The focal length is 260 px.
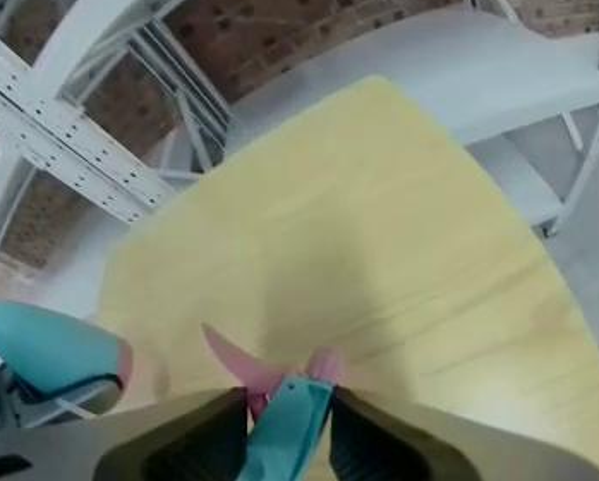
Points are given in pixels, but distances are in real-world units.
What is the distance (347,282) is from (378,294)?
2.8 centimetres

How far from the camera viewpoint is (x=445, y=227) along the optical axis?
19.3cm

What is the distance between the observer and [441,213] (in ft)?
0.656

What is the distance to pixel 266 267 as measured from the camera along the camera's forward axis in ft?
0.840

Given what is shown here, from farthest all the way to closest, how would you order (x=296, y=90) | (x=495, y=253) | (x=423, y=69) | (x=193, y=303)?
(x=296, y=90) → (x=423, y=69) → (x=193, y=303) → (x=495, y=253)

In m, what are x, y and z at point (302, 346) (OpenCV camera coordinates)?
(0.003, 0.085, 0.198)

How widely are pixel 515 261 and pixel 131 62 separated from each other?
1.177 metres

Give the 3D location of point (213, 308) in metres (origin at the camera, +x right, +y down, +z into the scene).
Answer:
(-0.092, 0.072, 0.262)

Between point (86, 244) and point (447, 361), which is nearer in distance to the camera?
point (447, 361)

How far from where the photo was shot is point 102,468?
3.7 cm

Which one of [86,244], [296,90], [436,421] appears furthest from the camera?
[86,244]

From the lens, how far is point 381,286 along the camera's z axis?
7.66 inches

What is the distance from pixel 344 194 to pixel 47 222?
1930 millimetres

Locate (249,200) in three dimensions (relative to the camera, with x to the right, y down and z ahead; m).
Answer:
(-0.063, -0.052, 0.323)

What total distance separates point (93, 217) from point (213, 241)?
117.8 cm

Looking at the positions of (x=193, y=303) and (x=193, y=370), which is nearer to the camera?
(x=193, y=370)

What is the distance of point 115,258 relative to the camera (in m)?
0.446

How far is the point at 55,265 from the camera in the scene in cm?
118.4

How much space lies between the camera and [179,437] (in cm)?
5.7

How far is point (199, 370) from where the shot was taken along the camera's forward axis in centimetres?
23.0

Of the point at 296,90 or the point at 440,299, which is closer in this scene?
the point at 440,299

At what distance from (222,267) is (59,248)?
1.823 m

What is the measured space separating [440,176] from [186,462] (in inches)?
10.18
